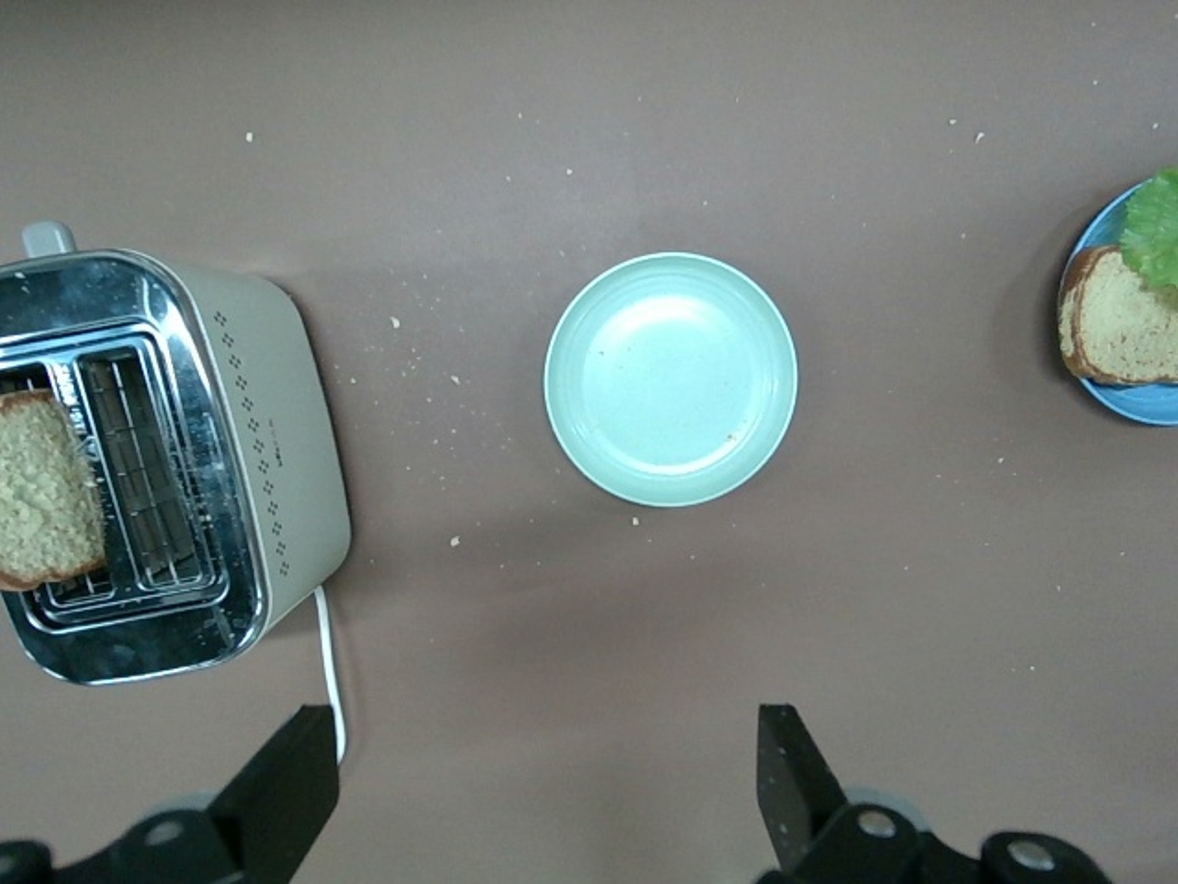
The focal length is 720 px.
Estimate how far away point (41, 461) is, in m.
0.393
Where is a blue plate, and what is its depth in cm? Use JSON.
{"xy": [1142, 402], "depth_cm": 57.2}
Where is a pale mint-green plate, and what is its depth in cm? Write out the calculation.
Position in the image: (674, 380)
Endpoints: (543, 380), (797, 380)
Size in the image = 797 − 543 = 254 px
Real size ≈ 20.0 cm
Distance = focal length × real size ÷ size in the image = 720 × 20.0 ÷ 254 = 56.7 cm
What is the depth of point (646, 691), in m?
0.619
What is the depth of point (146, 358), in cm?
39.2
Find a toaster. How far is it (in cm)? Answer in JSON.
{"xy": [277, 424], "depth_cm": 46.6}
